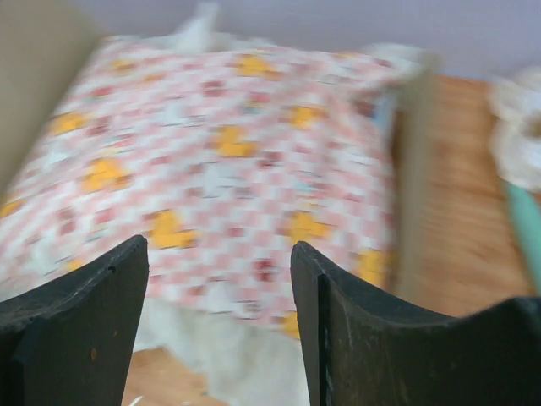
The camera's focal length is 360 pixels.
Question: Depth reading at the spot at (178, 94) in inches?
Answer: 15.3 inches

Question: Could you estimate how far the spot at (100, 245) is from the camera in inches?
Answer: 13.1 inches

Question: Please report the distance between the lens and the spot at (186, 151). In inches, please.
Answer: 14.0 inches

Question: How far apart are the spot at (318, 96) and the spot at (152, 270) in real space, point to point in inches?
Answer: 10.0 inches

